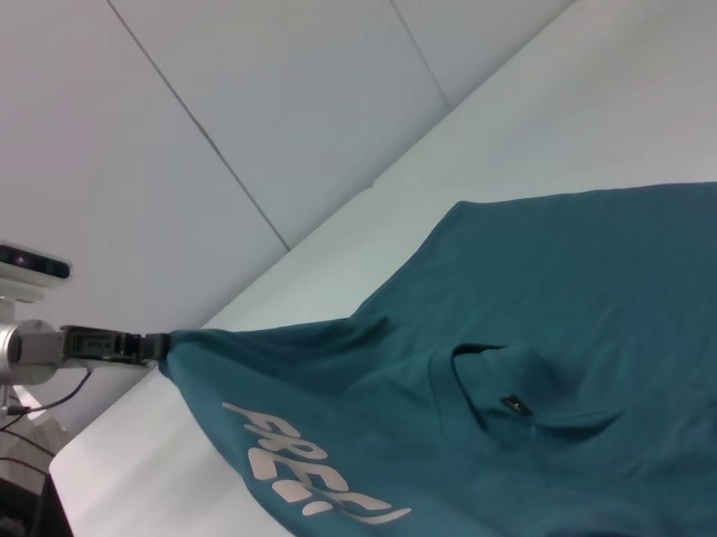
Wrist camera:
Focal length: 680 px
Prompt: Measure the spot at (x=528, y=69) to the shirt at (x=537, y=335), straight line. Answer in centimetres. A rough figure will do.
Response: Roughly 69 centimetres in a straight line.

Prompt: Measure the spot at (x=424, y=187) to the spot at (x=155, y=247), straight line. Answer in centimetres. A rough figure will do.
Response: Roughly 38 centimetres in a straight line.

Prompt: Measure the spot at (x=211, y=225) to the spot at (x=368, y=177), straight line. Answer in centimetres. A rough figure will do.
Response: Roughly 27 centimetres in a straight line.

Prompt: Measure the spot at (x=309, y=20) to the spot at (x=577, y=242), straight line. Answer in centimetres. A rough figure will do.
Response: Roughly 63 centimetres in a straight line.

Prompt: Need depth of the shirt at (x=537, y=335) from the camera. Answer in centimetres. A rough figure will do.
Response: Roughly 51 centimetres from the viewpoint.

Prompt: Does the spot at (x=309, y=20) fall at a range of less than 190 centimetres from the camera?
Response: Yes

